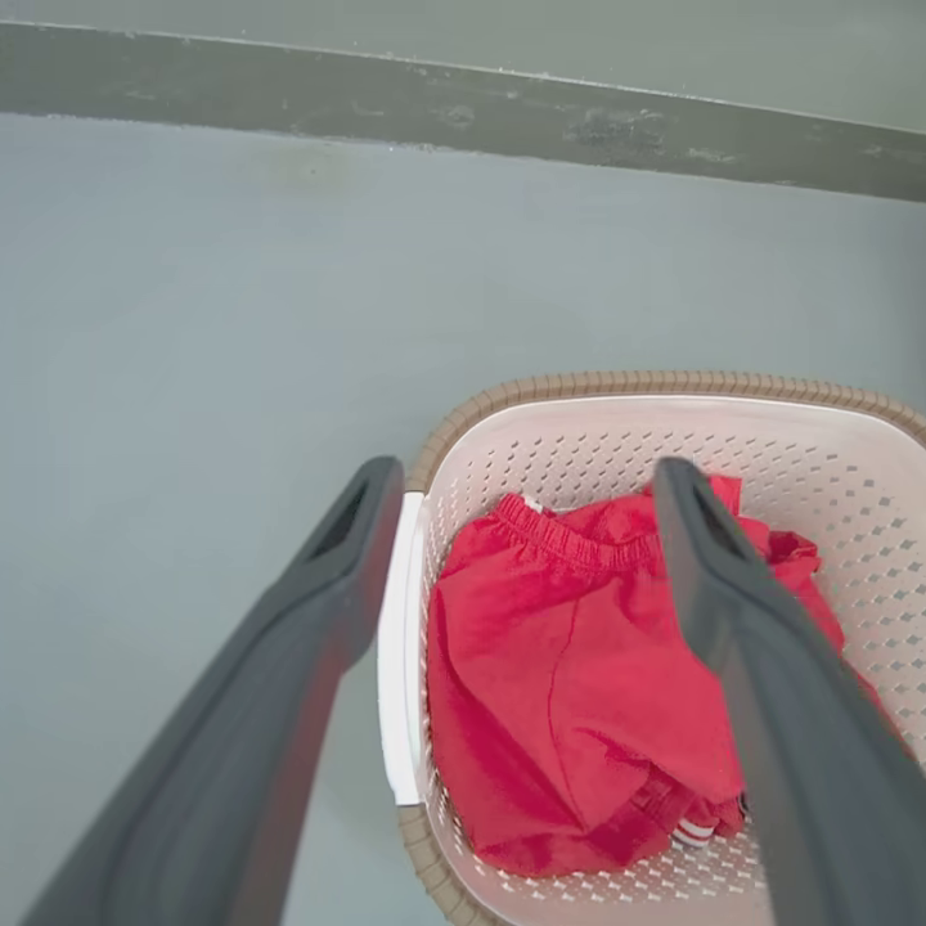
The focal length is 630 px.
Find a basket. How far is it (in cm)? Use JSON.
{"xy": [859, 480], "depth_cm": 33.8}
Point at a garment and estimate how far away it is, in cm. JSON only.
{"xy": [585, 750], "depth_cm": 26.5}
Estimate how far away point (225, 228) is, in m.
0.443
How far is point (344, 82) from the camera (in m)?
0.445
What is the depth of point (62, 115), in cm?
45.0
